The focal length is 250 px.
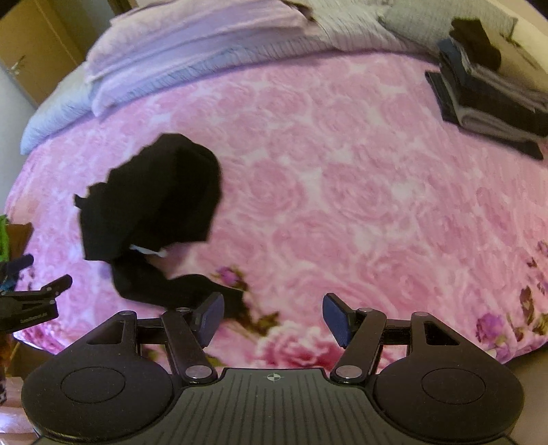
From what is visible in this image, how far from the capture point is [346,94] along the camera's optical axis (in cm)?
55.1

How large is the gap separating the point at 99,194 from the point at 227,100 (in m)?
0.43

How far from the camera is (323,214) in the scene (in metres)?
0.42

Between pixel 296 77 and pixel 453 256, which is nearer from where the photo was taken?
pixel 453 256

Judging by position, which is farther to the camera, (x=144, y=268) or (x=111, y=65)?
(x=111, y=65)

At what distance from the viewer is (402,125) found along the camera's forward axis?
18.99 inches

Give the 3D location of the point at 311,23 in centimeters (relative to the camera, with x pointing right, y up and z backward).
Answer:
(12.6, 64.4, -56.4)

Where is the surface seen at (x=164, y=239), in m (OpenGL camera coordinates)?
(-0.183, -0.009, -0.412)

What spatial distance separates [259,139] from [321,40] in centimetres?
43.1

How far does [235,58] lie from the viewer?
0.65 metres

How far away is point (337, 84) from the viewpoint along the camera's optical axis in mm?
576

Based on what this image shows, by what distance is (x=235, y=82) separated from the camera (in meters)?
0.65

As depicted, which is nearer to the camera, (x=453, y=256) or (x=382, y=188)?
(x=453, y=256)

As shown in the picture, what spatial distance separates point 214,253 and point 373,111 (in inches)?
18.91

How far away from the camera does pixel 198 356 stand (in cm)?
6.4

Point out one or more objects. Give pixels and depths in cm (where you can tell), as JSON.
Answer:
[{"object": "garment", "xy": [154, 205], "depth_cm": 37.4}, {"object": "wooden door", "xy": [30, 45]}]

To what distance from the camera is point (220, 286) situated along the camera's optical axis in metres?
0.38

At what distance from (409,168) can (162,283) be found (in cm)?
50.5
